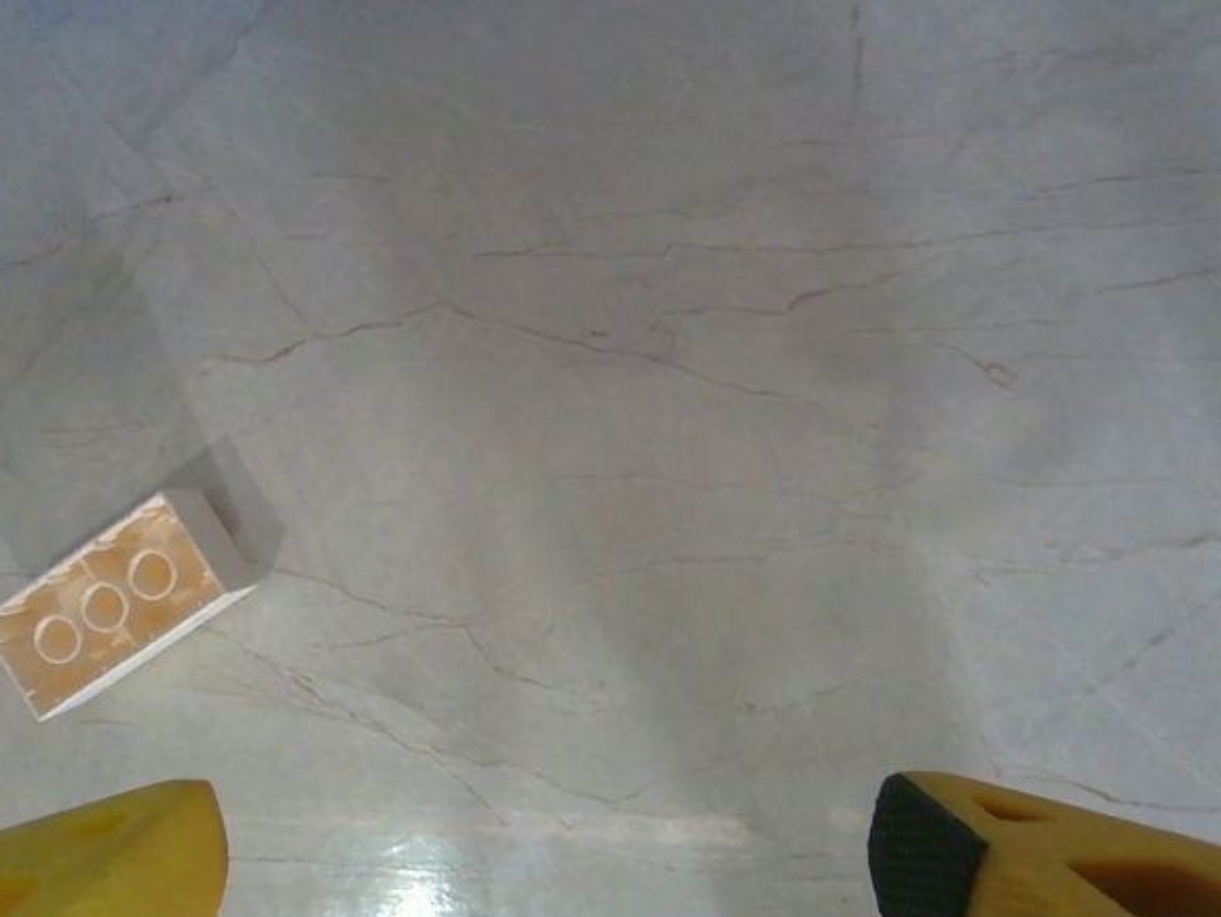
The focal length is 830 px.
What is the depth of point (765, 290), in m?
0.212
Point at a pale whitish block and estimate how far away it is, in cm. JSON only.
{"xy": [167, 569], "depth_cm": 21.2}
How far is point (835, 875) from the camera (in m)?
0.219
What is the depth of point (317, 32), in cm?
22.2
